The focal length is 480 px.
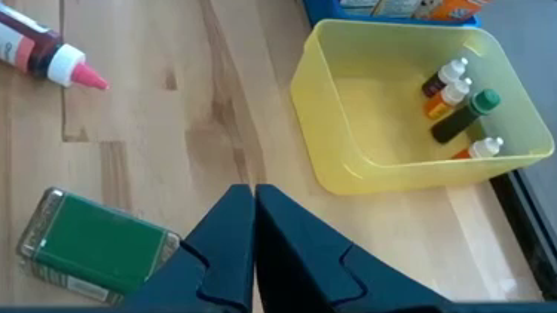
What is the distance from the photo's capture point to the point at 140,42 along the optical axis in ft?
1.23

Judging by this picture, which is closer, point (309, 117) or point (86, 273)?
point (86, 273)

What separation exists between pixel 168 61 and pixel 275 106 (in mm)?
94

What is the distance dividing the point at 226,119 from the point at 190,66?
54mm

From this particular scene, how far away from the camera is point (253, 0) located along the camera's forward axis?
1.453 ft

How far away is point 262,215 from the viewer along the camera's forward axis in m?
0.09

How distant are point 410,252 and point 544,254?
115mm

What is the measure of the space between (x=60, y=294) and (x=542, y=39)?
2292 mm

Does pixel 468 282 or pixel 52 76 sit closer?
pixel 52 76

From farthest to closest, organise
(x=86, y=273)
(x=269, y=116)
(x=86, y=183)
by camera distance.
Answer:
(x=269, y=116)
(x=86, y=183)
(x=86, y=273)

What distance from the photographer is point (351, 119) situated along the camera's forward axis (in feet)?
1.39

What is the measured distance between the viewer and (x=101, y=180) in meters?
0.31

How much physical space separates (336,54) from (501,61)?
14.5cm

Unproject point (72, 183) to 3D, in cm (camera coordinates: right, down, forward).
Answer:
(-13.6, 1.8, 30.3)

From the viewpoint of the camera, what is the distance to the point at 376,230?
38.1 cm

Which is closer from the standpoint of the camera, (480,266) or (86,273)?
(86,273)

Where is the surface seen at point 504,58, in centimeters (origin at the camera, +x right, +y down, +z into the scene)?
(19.0, -8.4, 43.2)

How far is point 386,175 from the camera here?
0.34 metres

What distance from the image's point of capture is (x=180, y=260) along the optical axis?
0.07m

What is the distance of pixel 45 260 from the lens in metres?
0.24

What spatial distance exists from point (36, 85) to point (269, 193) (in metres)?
0.28

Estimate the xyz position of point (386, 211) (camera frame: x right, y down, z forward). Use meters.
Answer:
(0.083, 0.042, 0.393)

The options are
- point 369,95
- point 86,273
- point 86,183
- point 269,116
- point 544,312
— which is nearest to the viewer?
point 544,312
